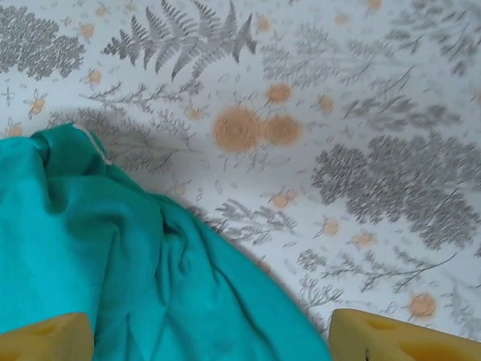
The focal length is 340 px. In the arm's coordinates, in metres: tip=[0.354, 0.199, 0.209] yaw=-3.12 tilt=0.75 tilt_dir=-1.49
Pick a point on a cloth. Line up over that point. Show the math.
Cloth: pixel (41, 232)
Going straight down, the gripper lands at: (222, 313)
Error right in the picture: about -0.090 m
Error up in the picture: about 0.043 m
Picture right, in the arm's axes = (cos(yaw), sin(yaw)) = (cos(-3.12), sin(-3.12)) = (-1.000, -0.022)
Picture up, in the arm's axes = (-sin(yaw), cos(yaw)) = (0.022, -1.000)
Move = error right * picture right + error up * picture up = -0.090 * (-1.000, -0.022) + 0.043 * (0.022, -1.000) = (0.091, -0.041) m
Target = tip + move = (0.354, 0.199) + (0.091, -0.041) = (0.445, 0.158) m
Distance to move = sqrt(0.091^2 + (-0.041)^2) = 0.100 m
Lined up already (within 0.02 m)? 0.100 >= 0.02, so no
